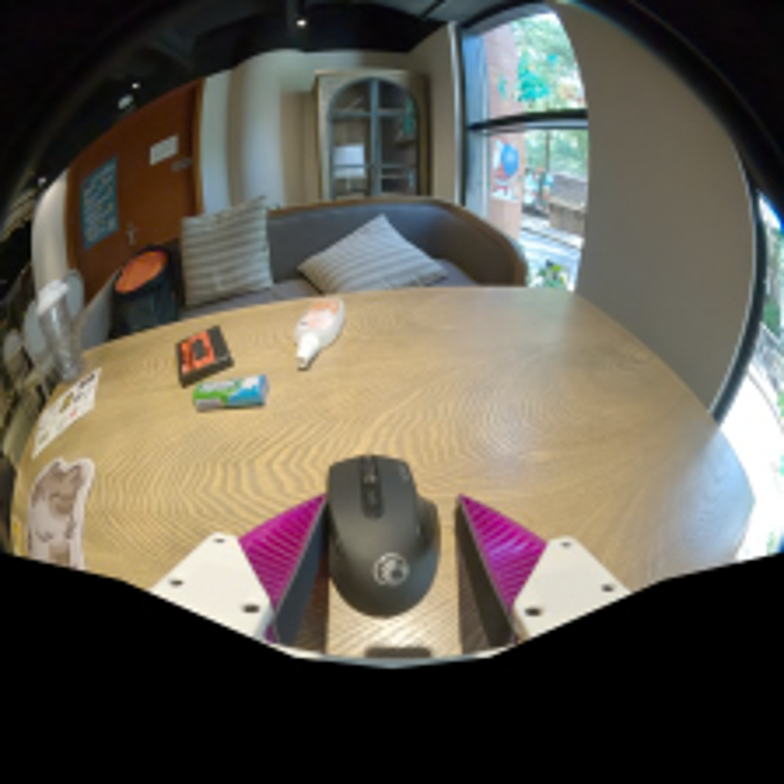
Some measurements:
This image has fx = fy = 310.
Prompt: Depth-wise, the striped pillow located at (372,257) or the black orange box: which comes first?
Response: Weighing the striped pillow located at (372,257) against the black orange box for camera distance, the nearer is the black orange box.

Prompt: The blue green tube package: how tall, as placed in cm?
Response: In this pose, the height of the blue green tube package is 2.2 centimetres.

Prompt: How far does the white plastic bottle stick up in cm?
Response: The white plastic bottle rises 2.4 centimetres from the table.

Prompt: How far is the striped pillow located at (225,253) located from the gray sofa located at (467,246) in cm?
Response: The distance separating the striped pillow located at (225,253) and the gray sofa located at (467,246) is roughly 103.9 centimetres.

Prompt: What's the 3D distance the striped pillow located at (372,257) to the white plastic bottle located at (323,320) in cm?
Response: Between the striped pillow located at (372,257) and the white plastic bottle located at (323,320), the distance is 81.7 centimetres.

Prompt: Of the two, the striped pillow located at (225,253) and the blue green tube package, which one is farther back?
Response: In terms of distance to the camera, between the striped pillow located at (225,253) and the blue green tube package the larger belongs to the striped pillow.

